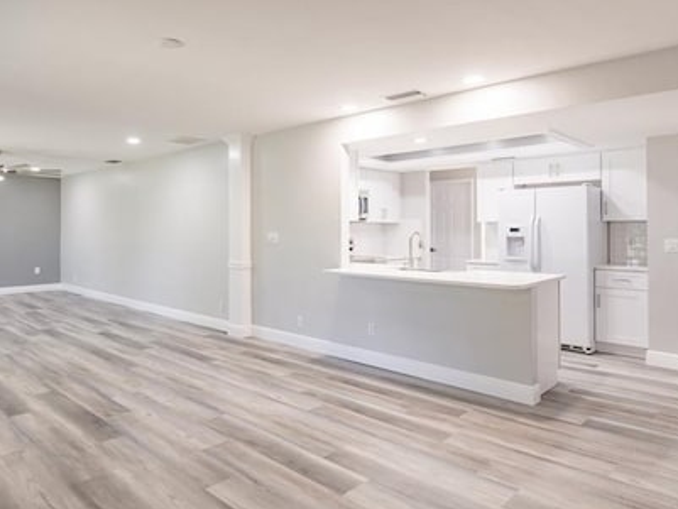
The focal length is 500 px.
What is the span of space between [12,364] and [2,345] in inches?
36.7

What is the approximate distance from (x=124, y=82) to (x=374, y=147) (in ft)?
8.63

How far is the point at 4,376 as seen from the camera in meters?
4.37

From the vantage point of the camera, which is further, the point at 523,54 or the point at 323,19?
the point at 523,54

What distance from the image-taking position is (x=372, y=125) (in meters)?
4.94

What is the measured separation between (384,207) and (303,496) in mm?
5924

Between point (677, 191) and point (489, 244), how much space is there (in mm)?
2458

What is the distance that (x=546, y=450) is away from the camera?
328cm

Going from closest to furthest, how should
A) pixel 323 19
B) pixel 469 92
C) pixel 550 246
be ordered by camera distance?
1. pixel 323 19
2. pixel 469 92
3. pixel 550 246

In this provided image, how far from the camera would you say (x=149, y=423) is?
3.46 meters

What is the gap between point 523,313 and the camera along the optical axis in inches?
165

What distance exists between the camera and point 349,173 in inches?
210

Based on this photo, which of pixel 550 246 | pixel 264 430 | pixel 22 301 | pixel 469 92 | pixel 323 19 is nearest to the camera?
pixel 323 19

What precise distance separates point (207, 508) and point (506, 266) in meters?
4.85

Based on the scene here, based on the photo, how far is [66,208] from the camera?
1001 cm

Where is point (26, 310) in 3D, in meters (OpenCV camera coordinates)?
(-5.10, 0.91, 7.71)

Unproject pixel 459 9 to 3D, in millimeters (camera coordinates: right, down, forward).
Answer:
(635, -1324, 2741)

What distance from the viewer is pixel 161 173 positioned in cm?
765

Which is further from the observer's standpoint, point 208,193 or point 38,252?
point 38,252

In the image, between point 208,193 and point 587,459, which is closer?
point 587,459

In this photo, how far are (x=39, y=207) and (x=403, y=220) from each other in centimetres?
745

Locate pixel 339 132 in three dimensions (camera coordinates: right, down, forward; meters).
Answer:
(-0.02, -1.28, 5.23)

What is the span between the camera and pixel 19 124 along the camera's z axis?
517 cm
